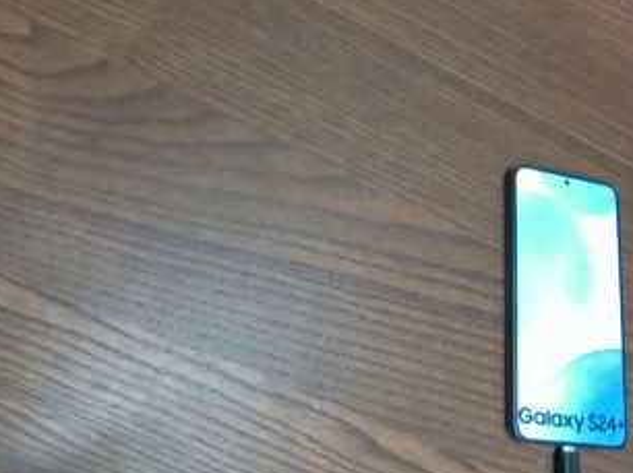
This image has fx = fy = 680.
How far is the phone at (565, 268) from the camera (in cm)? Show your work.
Real size ≈ 15.8 cm
Endpoints: (563, 173), (569, 446)
Apparent size = √((569 - 563)² + (446 - 173)²) = 273 px
Distance = focal length × real size / apparent size = 680 × 15.8 / 273 = 39.4 cm
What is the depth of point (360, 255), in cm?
35.6
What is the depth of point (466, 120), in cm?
39.3
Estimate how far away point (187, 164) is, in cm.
33.7
